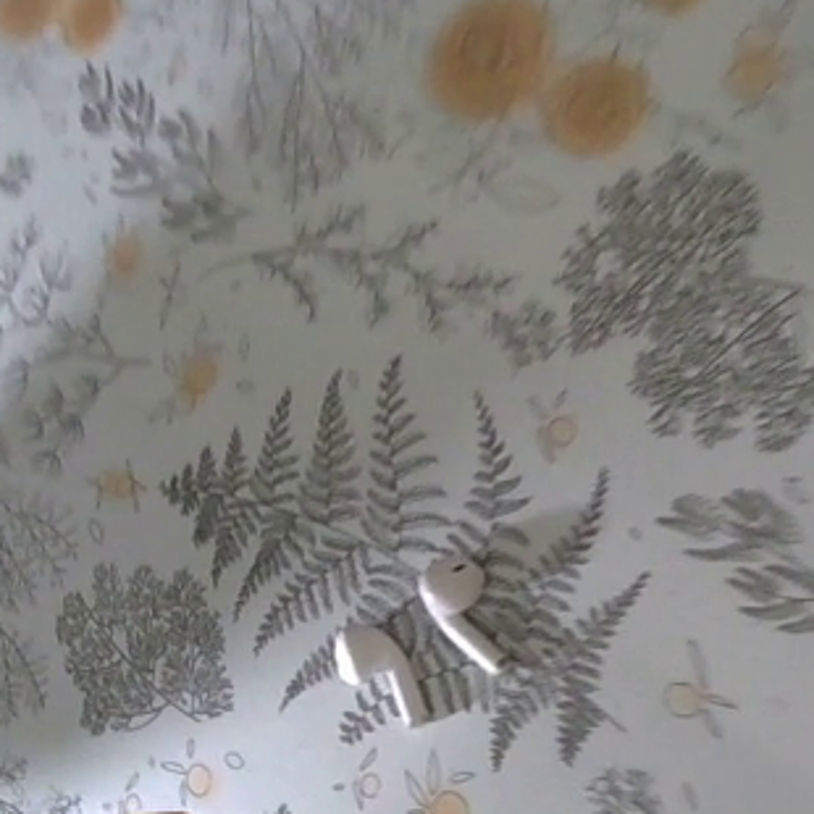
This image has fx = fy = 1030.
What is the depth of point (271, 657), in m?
0.29
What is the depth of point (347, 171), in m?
0.31
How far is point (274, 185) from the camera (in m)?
0.32
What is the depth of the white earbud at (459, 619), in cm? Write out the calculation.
Actual size ≈ 2.6 cm
Endpoints: (446, 557), (467, 657)
Apparent size = √((467 − 446)² + (657 − 557)²) = 102 px
Depth = focal length × actual size / apparent size = 1030 × 2.6 / 102 = 26.3 cm
